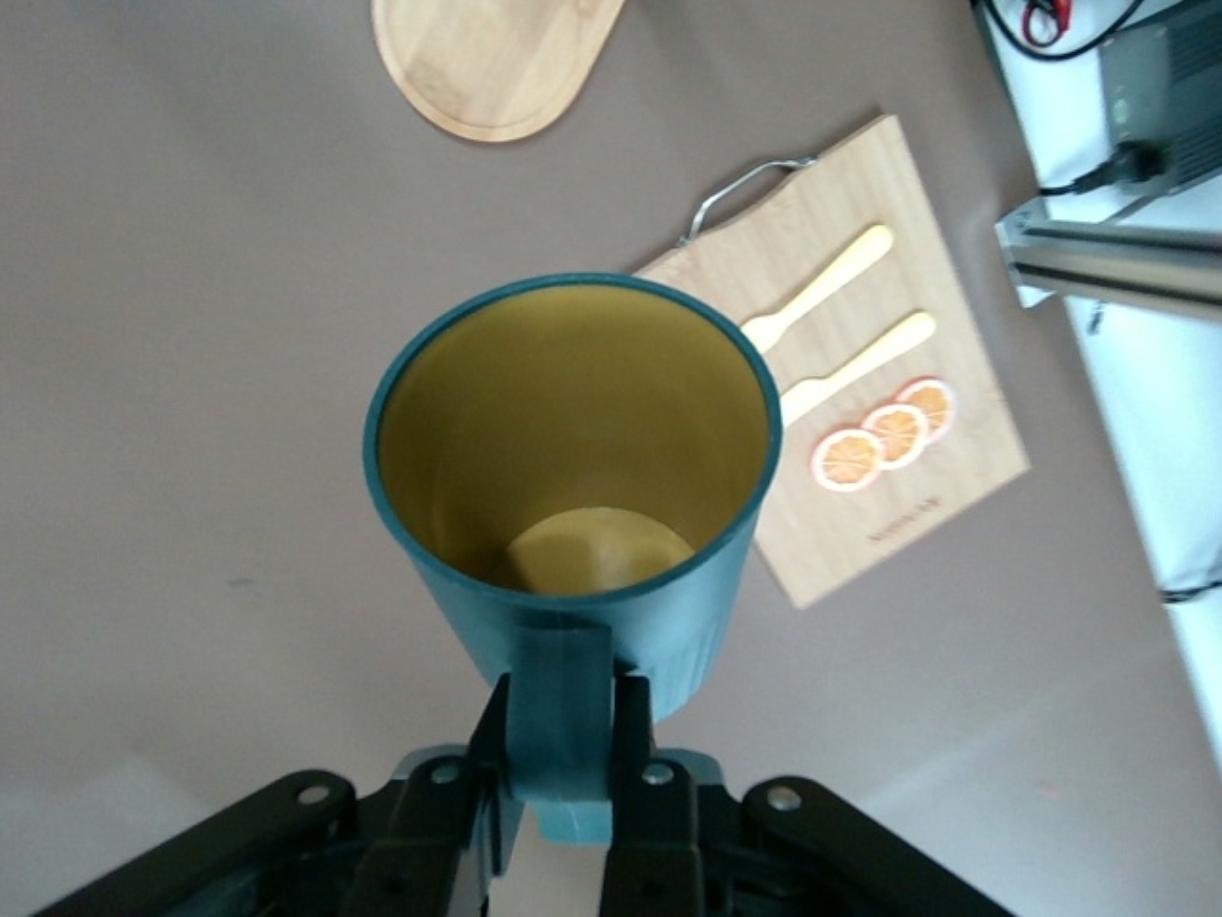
- the cup estimated length: 10.2 cm.
- the cup physical width: 6.9 cm.
- depth reading for the cup: 19.6 cm.
- the handle @ (804, 161) camera distance: 52.9 cm.
